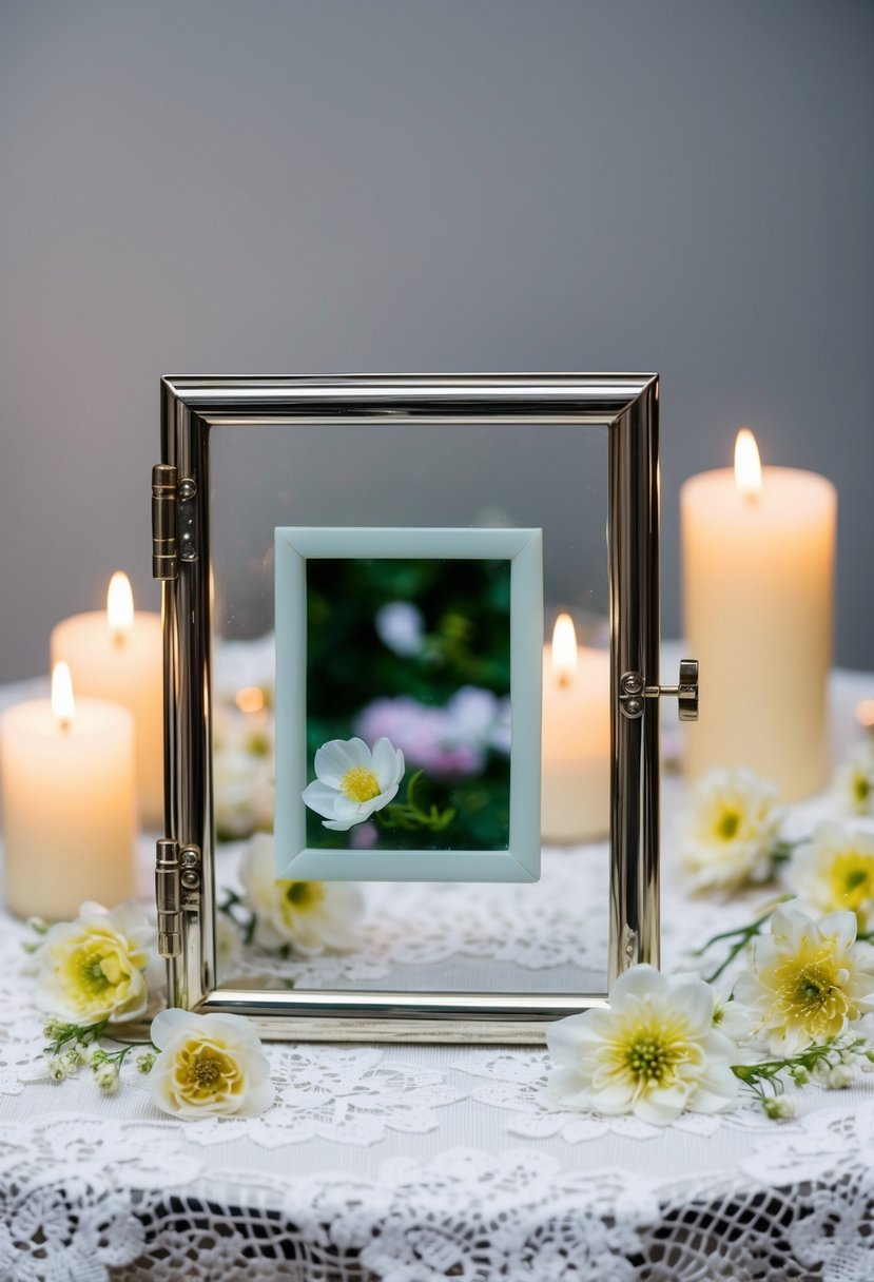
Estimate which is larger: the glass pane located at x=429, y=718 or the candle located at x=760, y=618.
The glass pane
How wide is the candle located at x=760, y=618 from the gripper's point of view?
About 0.066 m
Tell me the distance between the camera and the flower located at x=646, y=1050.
About 0.786 m
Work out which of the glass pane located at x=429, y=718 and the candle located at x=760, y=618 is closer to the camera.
The glass pane
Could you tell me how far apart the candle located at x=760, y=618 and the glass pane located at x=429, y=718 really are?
About 0.254 m
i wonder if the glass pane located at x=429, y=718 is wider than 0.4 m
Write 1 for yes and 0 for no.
0
